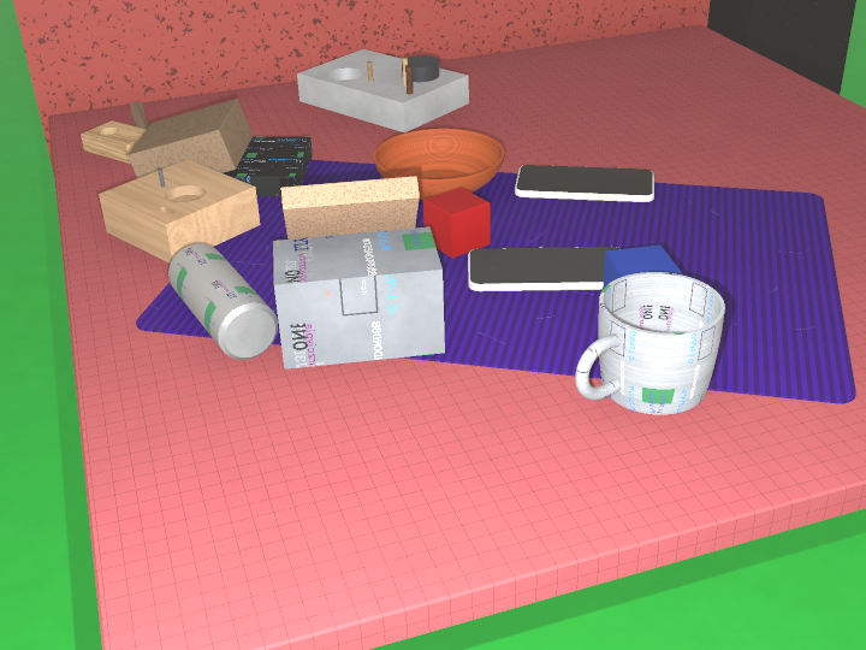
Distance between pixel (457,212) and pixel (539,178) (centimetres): 19 centimeters
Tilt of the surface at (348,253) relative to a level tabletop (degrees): 0 degrees
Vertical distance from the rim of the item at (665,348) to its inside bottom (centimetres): 7 centimeters
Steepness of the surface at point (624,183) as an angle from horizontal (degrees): 0 degrees
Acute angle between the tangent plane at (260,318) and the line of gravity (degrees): 0 degrees
